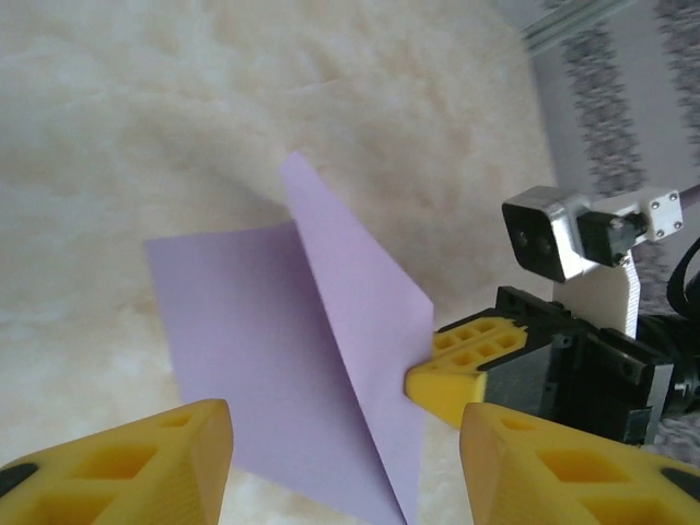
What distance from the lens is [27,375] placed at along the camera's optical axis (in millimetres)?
162

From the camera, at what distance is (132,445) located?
0.072 metres

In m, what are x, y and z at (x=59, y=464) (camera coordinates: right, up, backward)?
(-0.043, -0.030, -0.065)

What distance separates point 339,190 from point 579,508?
0.271 metres

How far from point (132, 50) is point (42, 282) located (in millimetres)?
127

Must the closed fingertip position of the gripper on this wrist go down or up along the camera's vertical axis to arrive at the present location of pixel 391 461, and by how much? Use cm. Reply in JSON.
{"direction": "down", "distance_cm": 6.7}

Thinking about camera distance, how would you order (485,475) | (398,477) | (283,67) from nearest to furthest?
(485,475) → (398,477) → (283,67)

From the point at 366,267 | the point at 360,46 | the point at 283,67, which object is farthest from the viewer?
the point at 360,46

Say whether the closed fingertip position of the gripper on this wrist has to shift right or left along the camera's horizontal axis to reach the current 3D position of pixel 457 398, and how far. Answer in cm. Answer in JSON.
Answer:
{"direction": "right", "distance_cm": 5.2}

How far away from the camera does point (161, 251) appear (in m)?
0.209

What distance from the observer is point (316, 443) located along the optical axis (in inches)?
9.46

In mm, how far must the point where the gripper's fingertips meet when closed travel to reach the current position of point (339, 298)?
107

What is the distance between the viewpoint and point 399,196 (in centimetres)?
36.4

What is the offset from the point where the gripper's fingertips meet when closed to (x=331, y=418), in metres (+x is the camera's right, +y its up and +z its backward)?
(-0.007, -0.054, -0.156)

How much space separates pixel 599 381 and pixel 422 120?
29.4 cm

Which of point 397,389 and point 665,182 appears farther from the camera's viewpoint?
point 665,182

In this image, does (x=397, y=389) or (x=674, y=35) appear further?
(x=674, y=35)

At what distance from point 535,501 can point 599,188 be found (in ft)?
2.526

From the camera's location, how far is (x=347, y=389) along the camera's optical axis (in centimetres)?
26.1

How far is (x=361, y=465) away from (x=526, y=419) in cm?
18.7

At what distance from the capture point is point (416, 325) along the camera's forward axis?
21.2cm

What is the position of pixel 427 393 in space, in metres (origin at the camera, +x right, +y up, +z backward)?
(0.040, -0.061, -0.206)

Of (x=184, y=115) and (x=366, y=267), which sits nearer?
(x=366, y=267)

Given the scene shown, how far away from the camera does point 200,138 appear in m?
0.237

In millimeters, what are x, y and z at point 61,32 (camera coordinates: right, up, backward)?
(-130, 108, -196)

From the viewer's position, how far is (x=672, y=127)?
2.094ft

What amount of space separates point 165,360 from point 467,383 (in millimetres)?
139
